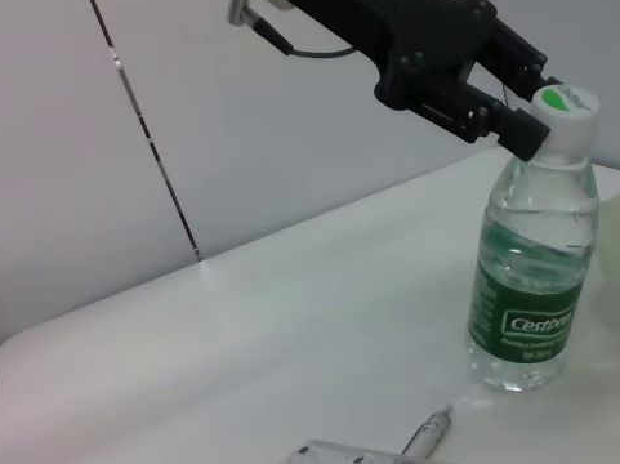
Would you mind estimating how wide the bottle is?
5.7 cm

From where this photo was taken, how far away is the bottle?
38.1 cm

